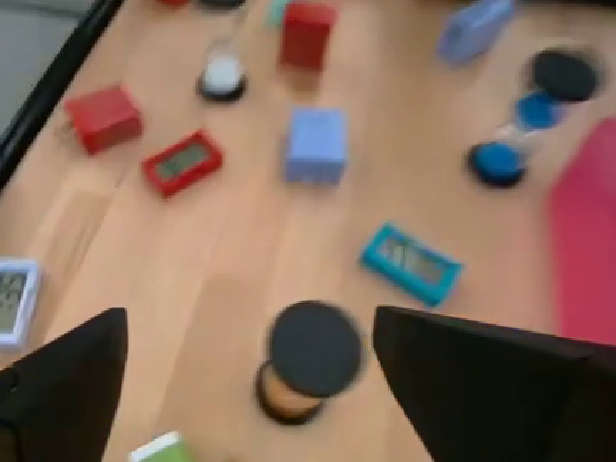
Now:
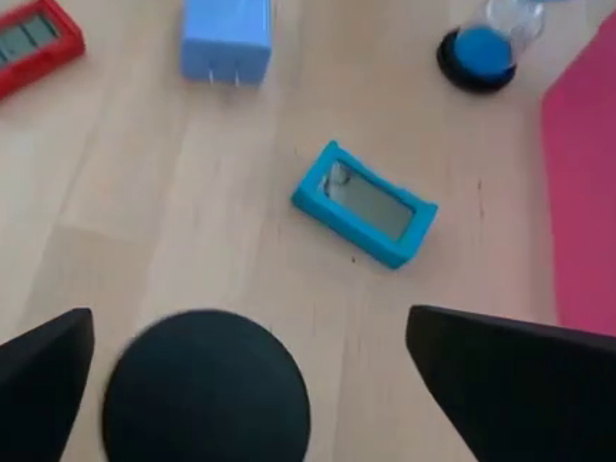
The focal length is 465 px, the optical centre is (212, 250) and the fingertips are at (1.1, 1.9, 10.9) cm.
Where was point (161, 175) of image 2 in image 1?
[273, 242]
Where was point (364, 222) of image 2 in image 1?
[411, 275]
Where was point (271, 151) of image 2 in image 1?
[345, 226]
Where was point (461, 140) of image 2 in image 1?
[484, 220]
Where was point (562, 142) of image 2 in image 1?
[560, 224]
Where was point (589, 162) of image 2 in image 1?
[575, 239]
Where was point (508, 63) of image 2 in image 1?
[515, 168]
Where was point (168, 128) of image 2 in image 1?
[277, 211]
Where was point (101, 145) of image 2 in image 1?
[234, 223]
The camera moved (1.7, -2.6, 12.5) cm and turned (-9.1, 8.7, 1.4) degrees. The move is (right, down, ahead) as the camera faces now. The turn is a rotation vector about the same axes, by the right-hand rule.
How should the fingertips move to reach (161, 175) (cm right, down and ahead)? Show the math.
Match in image 1: (273, 242)
Lens distortion: small
Without the rotation = (273, 242) rotated by (9.1, -8.7, -1.4) degrees = (201, 167)
Shift in x = 201 − 161 = 40 px
Pixels from centre = 201 − 212 = -11 px
Depth = (focal length × move right − pixels from centre × move ahead) / shift = (465 × 1.7 − (-11) × 12.5) / 40 = (790.5 − (-137.5)) / 40 = 928 / 40 = 23.2 cm
Right of the camera = (x − centre x) × depth / focal length = (161 − 212) × 23.2 / 465 = -2.5 cm
Down from the camera = (y − centre y) × depth / focal length = (175 − 250) × 23.2 / 465 = -3.7 cm
Offset = (right, down, depth) − fingertips = (-2.5, -3.7, 23.2) − (1.1, 1.9, 10.9) = (-3.6, -5.6, 12.3) cm
If I closed now, would that point be between the fingertips? no
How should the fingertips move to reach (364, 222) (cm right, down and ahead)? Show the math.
Match in image 1: (411, 275)
Lens distortion: small
Without the rotation = (411, 275) rotated by (9.1, -8.7, -1.4) degrees = (332, 198)
Shift in x = 332 − 364 = -32 px
Pixels from centre = 332 − 212 = 120 px
Depth = (focal length × move right − pixels from centre × move ahead) / shift = (465 × 1.7 − 120 × 12.5) / (-32) = (790.5 − 1500) / (-32) = -709.5 / (-32) = 22.2 cm
Right of the camera = (x − centre x) × depth / focal length = (364 − 212) × 22.2 / 465 = 7.3 cm
Down from the camera = (y − centre y) × depth / focal length = (222 − 250) × 22.2 / 465 = -1.3 cm
Offset = (right, down, depth) − fingertips = (7.3, -1.3, 22.2) − (1.1, 1.9, 10.9) = (6.2, -3.2, 11.3) cm
If I closed now, would that point be between the fingertips? no
